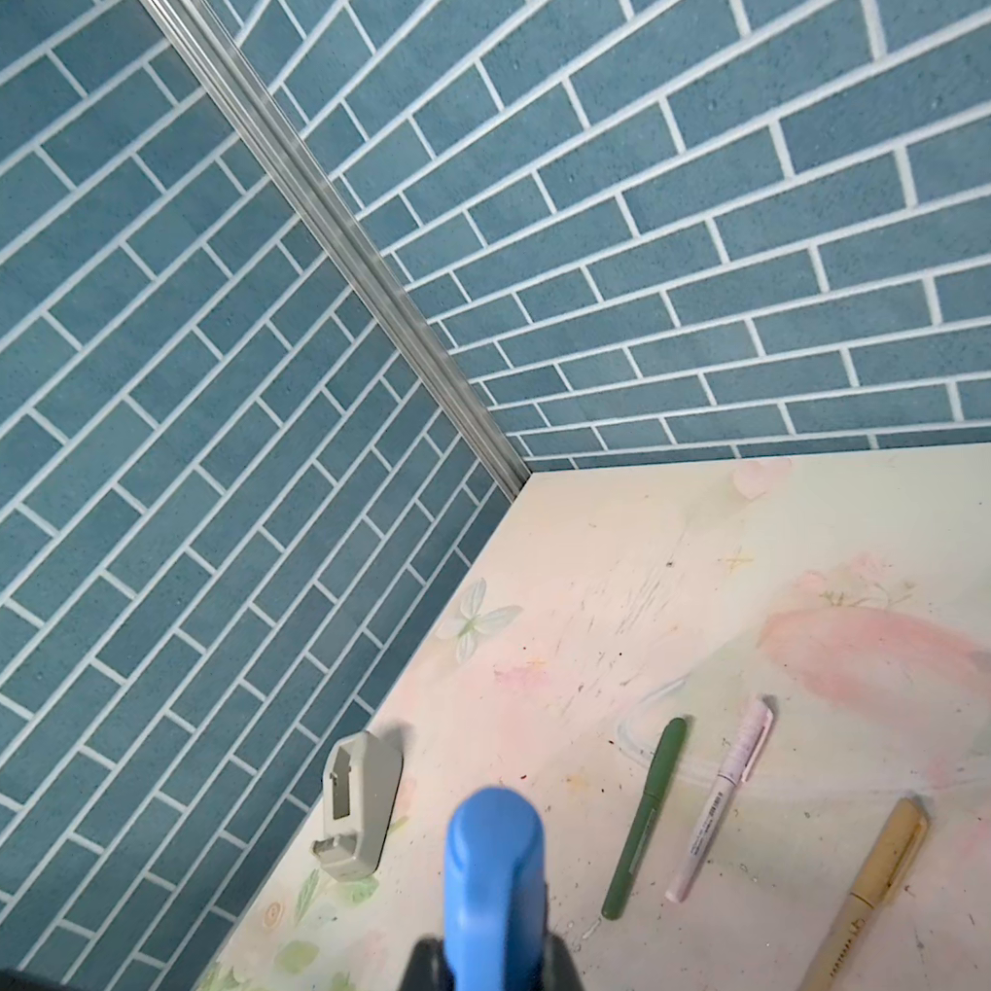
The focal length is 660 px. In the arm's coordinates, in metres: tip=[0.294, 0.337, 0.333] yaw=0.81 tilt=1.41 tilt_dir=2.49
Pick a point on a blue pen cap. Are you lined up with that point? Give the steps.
Blue pen cap: pixel (495, 832)
Spot straight below the gripper: below the image
Error right in the image: about 0.018 m
Error up in the image: about 0.003 m
Image right, in the arm's axes = (cos(yaw), sin(yaw)) = (cos(0.81), sin(0.81)) = (0.689, 0.724)
Image up, in the arm's axes = (-sin(yaw), cos(yaw)) = (-0.724, 0.689)
Move = error right * image right + error up * image up = 0.018 * (0.689, 0.724) + 0.003 * (-0.724, 0.689) = (0.010, 0.015) m
Goal = tip + move = (0.294, 0.337) + (0.010, 0.015) = (0.304, 0.352) m
Length of the move = sqrt(0.010^2 + 0.015^2) = 0.018 m
Lined up (within 0.02 m)? 0.018 < 0.02, so yes
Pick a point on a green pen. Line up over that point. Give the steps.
Green pen: pixel (663, 764)
Spot straight below the gripper: below the image
Error right in the image: about -0.050 m
Error up in the image: about 0.257 m
Image right, in the arm's axes = (cos(yaw), sin(yaw)) = (cos(0.81), sin(0.81)) = (0.689, 0.724)
Image up, in the arm's axes = (-sin(yaw), cos(yaw)) = (-0.724, 0.689)
Move = error right * image right + error up * image up = -0.050 * (0.689, 0.724) + 0.257 * (-0.724, 0.689) = (-0.221, 0.141) m
Goal = tip + move = (0.294, 0.337) + (-0.221, 0.141) = (0.073, 0.478) m
Length of the move = sqrt((-0.221)^2 + 0.141^2) = 0.262 m
Lined up to begin with (within 0.02 m)? 0.262 >= 0.02, so no
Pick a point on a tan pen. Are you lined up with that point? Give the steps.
Tan pen: pixel (884, 866)
Spot straight below the gripper: below the image
Error right in the image: about 0.051 m
Error up in the image: about 0.149 m
Image right, in the arm's axes = (cos(yaw), sin(yaw)) = (cos(0.81), sin(0.81)) = (0.689, 0.724)
Image up, in the arm's axes = (-sin(yaw), cos(yaw)) = (-0.724, 0.689)
Move = error right * image right + error up * image up = 0.051 * (0.689, 0.724) + 0.149 * (-0.724, 0.689) = (-0.073, 0.140) m
Goal = tip + move = (0.294, 0.337) + (-0.073, 0.140) = (0.221, 0.477) m
Length of the move = sqrt((-0.073)^2 + 0.140^2) = 0.158 m
Lined up (within 0.02 m)? 0.158 >= 0.02, so no
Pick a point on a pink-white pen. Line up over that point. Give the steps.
Pink-white pen: pixel (734, 772)
Spot straight below the gripper: below the image
Error right in the image: about -0.005 m
Error up in the image: about 0.230 m
Image right, in the arm's axes = (cos(yaw), sin(yaw)) = (cos(0.81), sin(0.81)) = (0.689, 0.724)
Image up, in the arm's axes = (-sin(yaw), cos(yaw)) = (-0.724, 0.689)
Move = error right * image right + error up * image up = -0.005 * (0.689, 0.724) + 0.230 * (-0.724, 0.689) = (-0.170, 0.155) m
Goal = tip + move = (0.294, 0.337) + (-0.170, 0.155) = (0.124, 0.492) m
Length of the move = sqrt((-0.170)^2 + 0.155^2) = 0.230 m
Lined up to begin with (within 0.02 m)? 0.230 >= 0.02, so no
